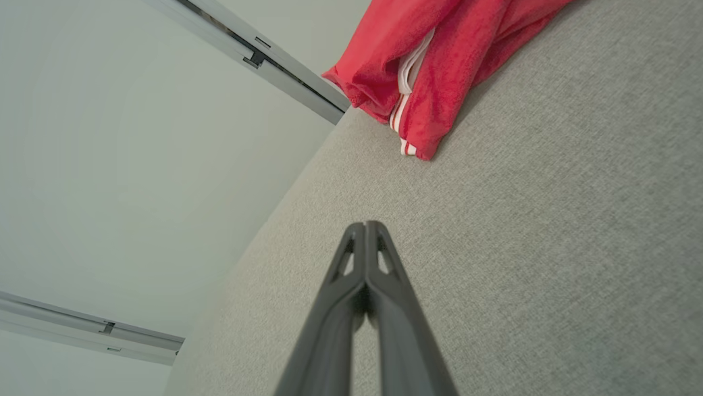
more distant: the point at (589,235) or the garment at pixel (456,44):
The garment at pixel (456,44).
